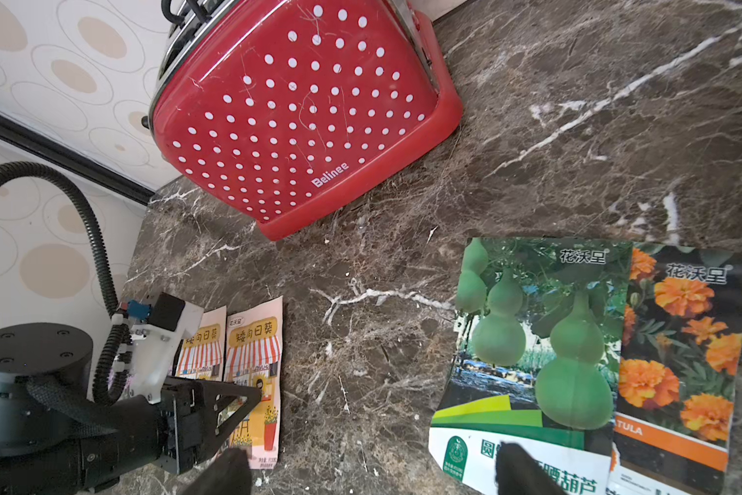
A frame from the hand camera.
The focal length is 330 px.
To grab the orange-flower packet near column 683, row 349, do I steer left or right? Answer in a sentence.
That's right.
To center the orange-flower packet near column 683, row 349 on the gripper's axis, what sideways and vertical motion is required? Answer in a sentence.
It's 18.3 cm to the right and 3.6 cm down.
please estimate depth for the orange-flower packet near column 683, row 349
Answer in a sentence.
I'd estimate 19.5 cm.
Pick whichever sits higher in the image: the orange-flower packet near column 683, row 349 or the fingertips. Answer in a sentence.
In the image, the orange-flower packet near column 683, row 349 appears higher than the fingertips.
